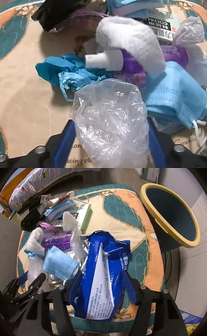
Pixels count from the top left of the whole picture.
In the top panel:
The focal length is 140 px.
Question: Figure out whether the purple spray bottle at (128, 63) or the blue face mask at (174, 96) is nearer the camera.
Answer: the blue face mask

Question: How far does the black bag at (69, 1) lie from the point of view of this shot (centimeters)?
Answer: 15 cm

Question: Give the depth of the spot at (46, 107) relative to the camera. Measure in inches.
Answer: 6 in

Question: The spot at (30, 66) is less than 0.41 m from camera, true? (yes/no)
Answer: yes

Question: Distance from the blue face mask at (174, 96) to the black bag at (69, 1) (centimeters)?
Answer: 15 cm

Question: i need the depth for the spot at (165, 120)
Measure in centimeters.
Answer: 13 cm

